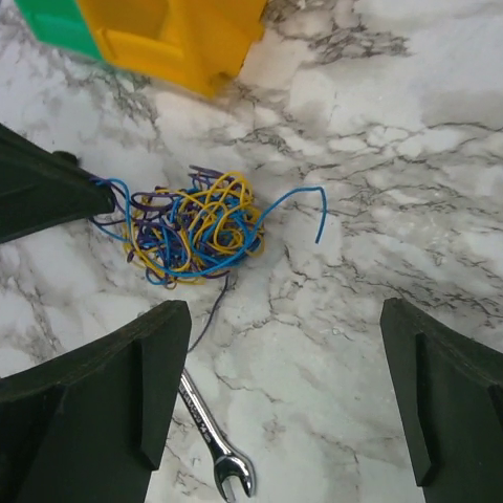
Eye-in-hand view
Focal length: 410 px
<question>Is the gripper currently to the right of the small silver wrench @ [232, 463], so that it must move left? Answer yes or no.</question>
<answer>Yes</answer>
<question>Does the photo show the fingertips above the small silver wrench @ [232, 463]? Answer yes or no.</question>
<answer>Yes</answer>
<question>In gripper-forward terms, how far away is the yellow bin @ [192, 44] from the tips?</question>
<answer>17.4 cm</answer>
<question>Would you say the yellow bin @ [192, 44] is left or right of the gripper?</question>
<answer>Left</answer>
